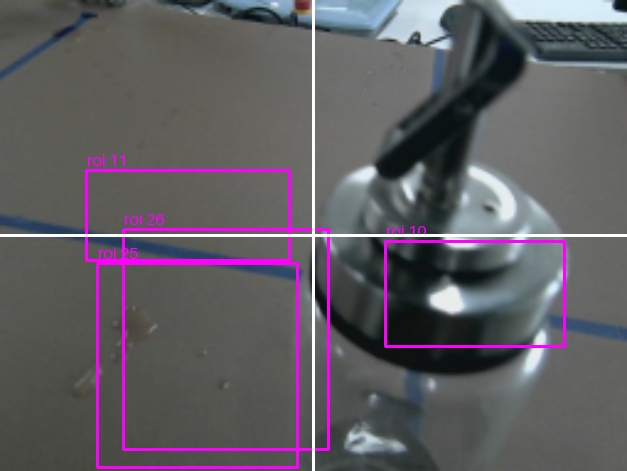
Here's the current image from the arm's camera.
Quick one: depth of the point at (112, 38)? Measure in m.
0.58 meters
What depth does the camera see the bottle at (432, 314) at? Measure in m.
0.15 meters
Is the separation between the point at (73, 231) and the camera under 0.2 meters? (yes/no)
No
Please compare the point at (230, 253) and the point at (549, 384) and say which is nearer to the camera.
The point at (549, 384)
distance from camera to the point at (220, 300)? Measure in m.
0.31 meters
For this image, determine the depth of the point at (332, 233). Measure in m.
0.16 meters
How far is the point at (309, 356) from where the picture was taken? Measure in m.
0.20 meters
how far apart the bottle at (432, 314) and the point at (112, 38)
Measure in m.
0.55 meters
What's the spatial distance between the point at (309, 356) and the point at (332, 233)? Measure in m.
0.06 meters
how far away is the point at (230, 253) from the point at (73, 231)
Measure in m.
0.10 meters
